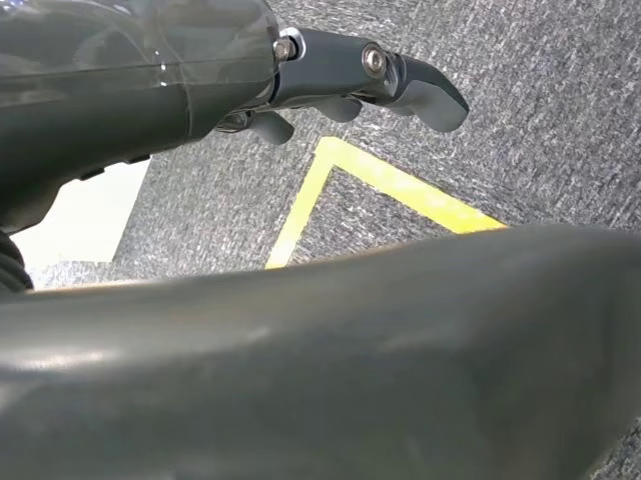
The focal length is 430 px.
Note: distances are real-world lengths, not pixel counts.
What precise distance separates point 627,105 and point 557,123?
0.249ft

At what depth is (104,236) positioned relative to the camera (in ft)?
3.702

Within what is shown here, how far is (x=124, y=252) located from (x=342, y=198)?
59.7 cm

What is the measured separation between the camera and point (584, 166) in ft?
1.700

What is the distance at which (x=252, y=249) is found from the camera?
865 millimetres

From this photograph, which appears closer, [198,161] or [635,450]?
[635,450]

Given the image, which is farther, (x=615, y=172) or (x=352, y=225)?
(x=352, y=225)

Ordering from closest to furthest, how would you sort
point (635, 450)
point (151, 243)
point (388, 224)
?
point (635, 450) → point (388, 224) → point (151, 243)

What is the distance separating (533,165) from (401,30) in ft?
0.951

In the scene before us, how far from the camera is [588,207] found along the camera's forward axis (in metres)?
0.516

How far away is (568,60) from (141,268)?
0.923m

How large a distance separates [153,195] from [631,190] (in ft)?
2.958

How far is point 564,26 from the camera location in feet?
1.732

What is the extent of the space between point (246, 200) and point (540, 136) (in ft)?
1.778

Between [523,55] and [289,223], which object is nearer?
[523,55]

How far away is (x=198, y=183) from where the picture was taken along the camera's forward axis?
92.6 cm

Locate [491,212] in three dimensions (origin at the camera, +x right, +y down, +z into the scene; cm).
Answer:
(23.5, -3.8, 58.4)

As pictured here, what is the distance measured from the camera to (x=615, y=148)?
499 millimetres

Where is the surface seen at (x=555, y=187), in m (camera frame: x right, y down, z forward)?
(0.300, -0.067, 0.537)

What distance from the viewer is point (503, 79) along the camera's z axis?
57.3cm

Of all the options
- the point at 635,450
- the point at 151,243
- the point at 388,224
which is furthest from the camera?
the point at 151,243

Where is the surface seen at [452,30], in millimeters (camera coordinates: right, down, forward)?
(189, -302, 608)

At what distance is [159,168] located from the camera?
981 millimetres
